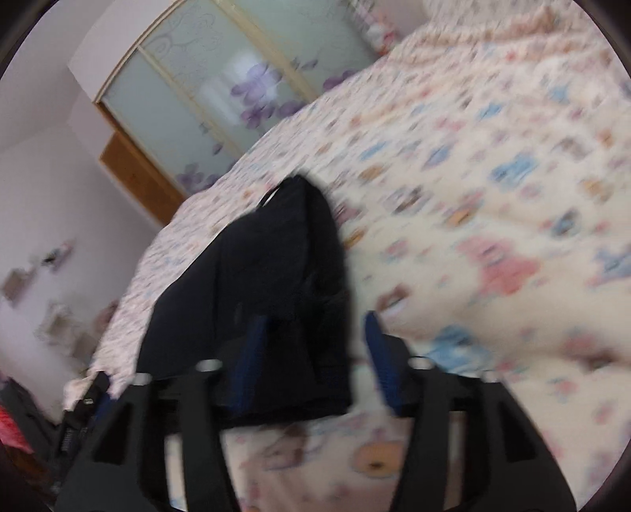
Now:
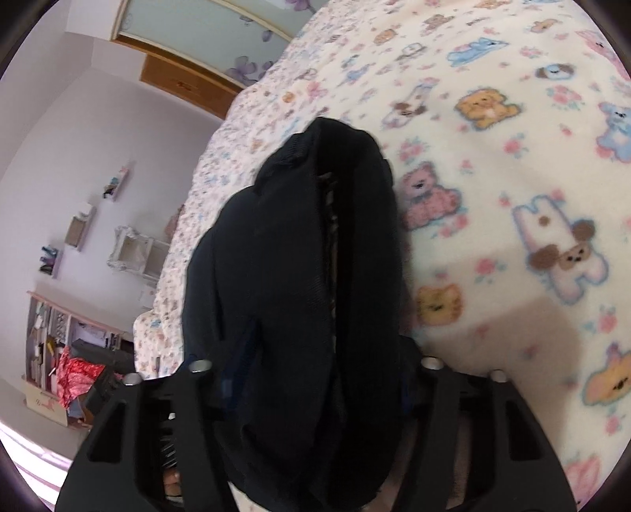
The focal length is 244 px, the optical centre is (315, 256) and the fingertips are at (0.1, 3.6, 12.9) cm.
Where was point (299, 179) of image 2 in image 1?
[289, 201]
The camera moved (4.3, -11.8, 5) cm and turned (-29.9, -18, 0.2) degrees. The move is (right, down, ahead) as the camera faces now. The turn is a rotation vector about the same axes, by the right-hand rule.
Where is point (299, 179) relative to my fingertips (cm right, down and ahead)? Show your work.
Match in image 1: (289, 201)
Lens distortion: small
Corrected for the turn = (289, 201) rotated by (29.9, 18, -0.2) degrees = (372, 27)
Shift in y = 27 − 179 = -152 px
Pixels from centre = 27 − 256 = -229 px
Depth = (focal length × move down − pixels from centre × move ahead) ÷ shift = (244 × (-11.8) − (-229) × 5) ÷ (-152) = (-2879.2 − (-1145)) ÷ (-152) = -1734.2 ÷ (-152) = 11.4 cm
Right of the camera = (x − centre x) × depth ÷ focal length = (299 − 315) × 11.4 ÷ 244 = -0.7 cm
Down from the camera = (y − centre y) × depth ÷ focal length = (179 − 256) × 11.4 ÷ 244 = -3.6 cm
Offset = (right, down, depth) − fingertips = (-0.7, -3.6, 11.4) − (0.1, 3.6, 12.9) = (-0.8, -7.2, -1.5) cm
Is that point where the fingertips would close? no
